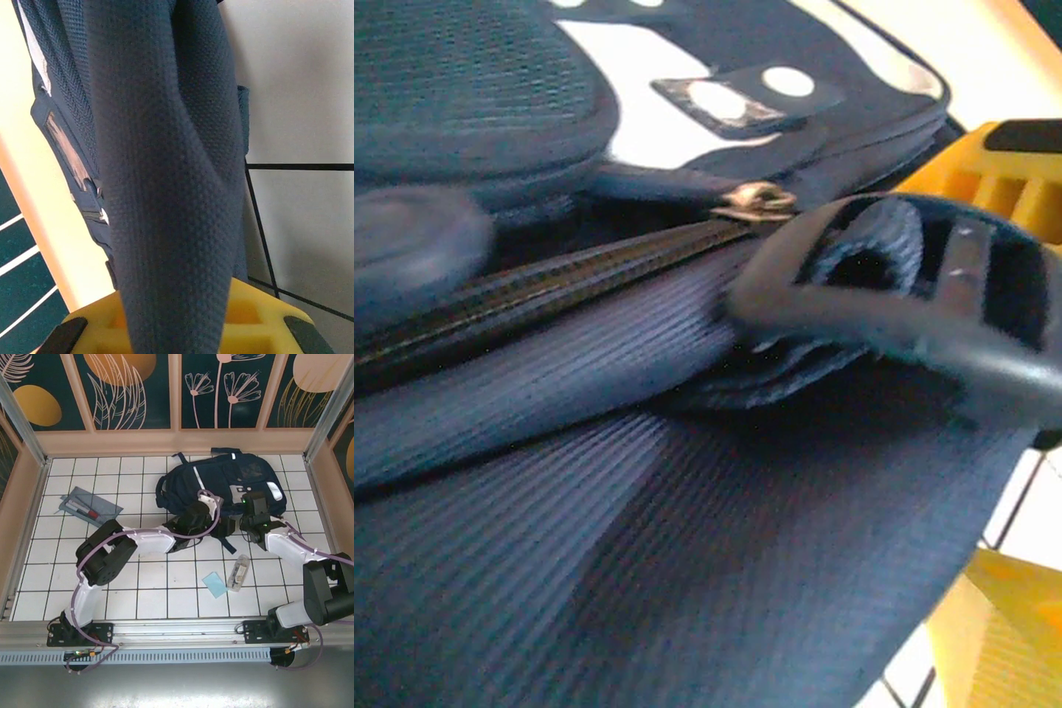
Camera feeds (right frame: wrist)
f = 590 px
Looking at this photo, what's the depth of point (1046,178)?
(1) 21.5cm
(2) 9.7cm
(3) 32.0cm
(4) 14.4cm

(2) 9.7cm

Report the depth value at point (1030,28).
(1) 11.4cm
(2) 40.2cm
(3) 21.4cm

(2) 40.2cm

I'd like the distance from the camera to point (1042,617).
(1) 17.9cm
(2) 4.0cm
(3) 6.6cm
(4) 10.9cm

(3) 6.6cm

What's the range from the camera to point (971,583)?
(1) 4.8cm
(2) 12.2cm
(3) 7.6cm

(3) 7.6cm

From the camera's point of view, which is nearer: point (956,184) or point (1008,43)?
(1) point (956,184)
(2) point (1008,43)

(1) point (956,184)

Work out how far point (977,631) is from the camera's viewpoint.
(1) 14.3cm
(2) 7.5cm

(2) 7.5cm

